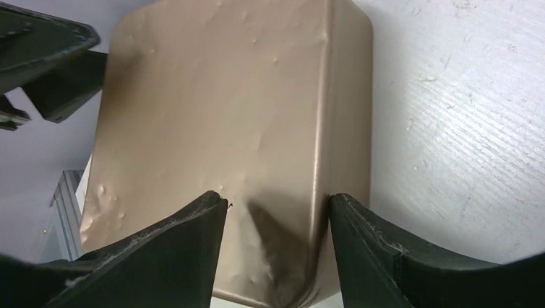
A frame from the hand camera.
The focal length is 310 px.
Q: how far between the surface at (408, 6) and the surface at (139, 296)
A: 0.198 m.
Q: Estimate the camera's range to the surface at (408, 6).
A: 0.183 m.
Q: How far does the camera sit from the surface at (62, 68)?
A: 0.248 m.
Q: I need to know: is the surface at (139, 296) over 0.034 m from the camera? (Y/N)
A: Y.
Q: How much depth separates the surface at (412, 251) from the surface at (210, 104)?
A: 0.100 m.
Q: Is the surface at (264, 267) more in the foreground than the surface at (62, 174)? (Y/N)
A: Y.
